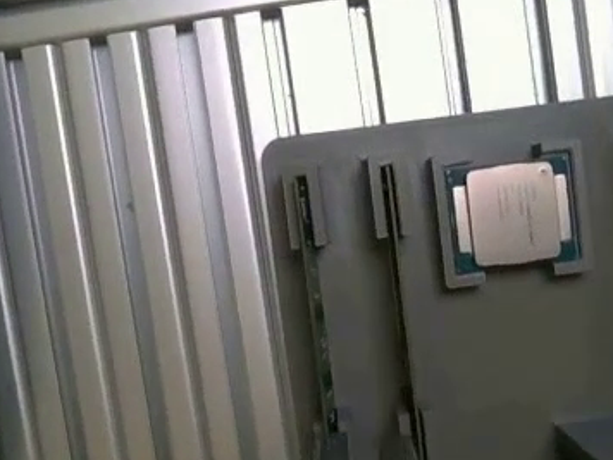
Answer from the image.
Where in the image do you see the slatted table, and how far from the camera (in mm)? (152,276), 317mm
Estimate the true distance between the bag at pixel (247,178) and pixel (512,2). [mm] The camera can't see the bag from here.
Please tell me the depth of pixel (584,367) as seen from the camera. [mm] 304mm.
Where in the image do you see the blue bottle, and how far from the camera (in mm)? I can't answer that: there isn't a blue bottle in the photo.
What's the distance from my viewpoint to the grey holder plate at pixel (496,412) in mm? The grey holder plate at pixel (496,412) sits about 305mm away.
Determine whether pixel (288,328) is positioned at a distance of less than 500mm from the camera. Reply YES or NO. YES.
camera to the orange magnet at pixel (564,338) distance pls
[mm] The camera can't see the orange magnet from here.
